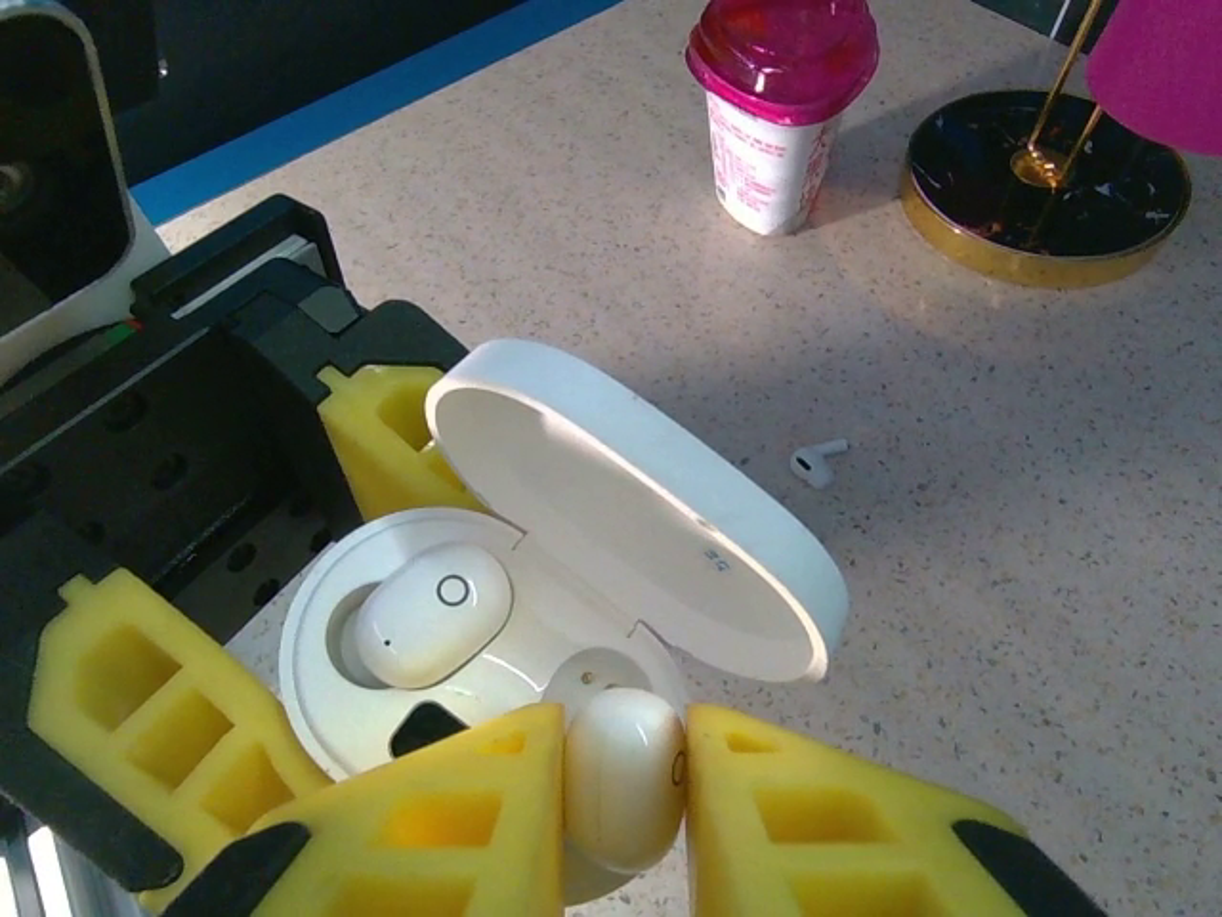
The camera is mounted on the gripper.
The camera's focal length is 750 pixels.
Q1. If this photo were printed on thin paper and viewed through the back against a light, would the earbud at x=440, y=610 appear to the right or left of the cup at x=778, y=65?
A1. Right

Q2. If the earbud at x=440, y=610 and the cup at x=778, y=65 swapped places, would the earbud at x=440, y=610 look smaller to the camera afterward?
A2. Yes

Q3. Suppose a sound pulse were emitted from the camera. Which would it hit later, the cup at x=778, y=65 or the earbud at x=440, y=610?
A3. The cup

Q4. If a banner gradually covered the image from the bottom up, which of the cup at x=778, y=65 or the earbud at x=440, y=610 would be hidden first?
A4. The earbud

